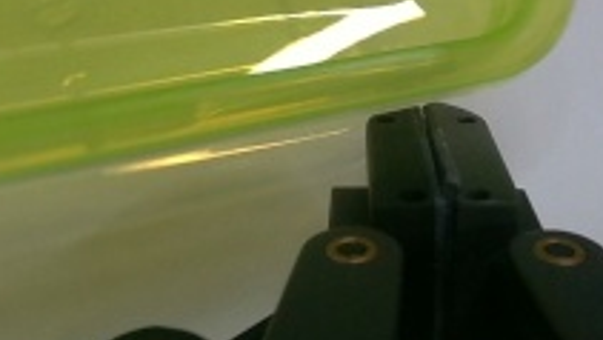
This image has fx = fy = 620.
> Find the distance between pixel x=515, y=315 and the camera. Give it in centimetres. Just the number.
7.2
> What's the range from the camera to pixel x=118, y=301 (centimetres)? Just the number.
11.3
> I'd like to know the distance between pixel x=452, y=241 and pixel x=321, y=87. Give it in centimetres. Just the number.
5.7
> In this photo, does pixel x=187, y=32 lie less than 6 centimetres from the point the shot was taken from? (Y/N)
N
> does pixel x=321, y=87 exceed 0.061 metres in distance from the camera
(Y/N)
Y
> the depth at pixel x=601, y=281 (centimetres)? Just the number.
6.6
